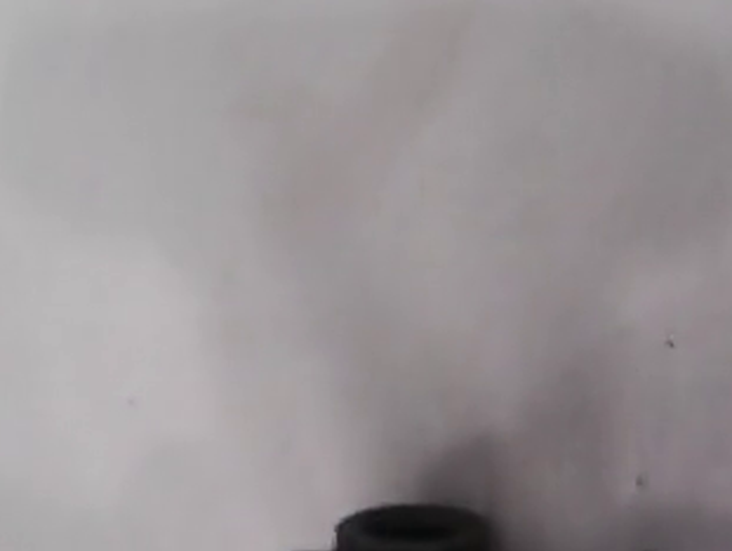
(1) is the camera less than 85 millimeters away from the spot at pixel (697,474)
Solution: No.
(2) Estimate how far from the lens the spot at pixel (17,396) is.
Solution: 158 millimeters.
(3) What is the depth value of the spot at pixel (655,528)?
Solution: 119 millimeters.
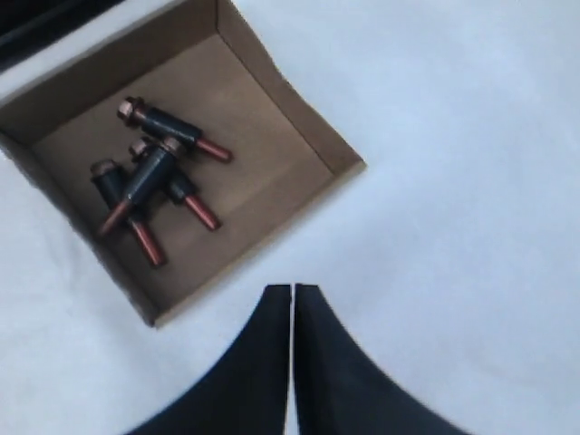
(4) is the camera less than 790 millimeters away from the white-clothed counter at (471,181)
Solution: Yes.
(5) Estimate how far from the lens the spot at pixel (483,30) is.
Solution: 336 millimeters.
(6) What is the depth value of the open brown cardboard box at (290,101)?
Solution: 276 millimeters.
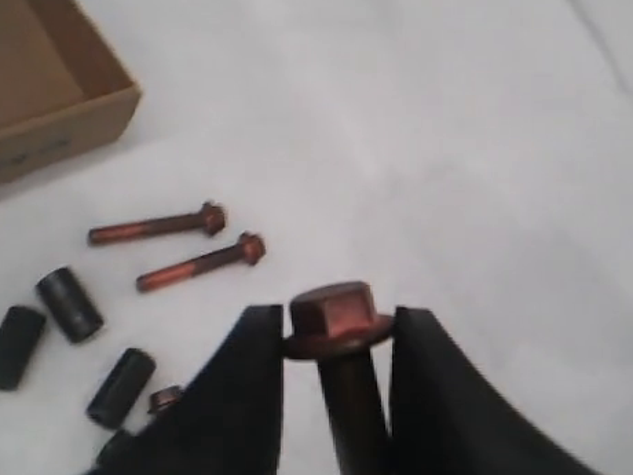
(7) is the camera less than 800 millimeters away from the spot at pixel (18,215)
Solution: Yes.
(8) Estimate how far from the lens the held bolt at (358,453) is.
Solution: 112 millimeters.
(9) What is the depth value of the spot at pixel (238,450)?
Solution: 76 millimeters.
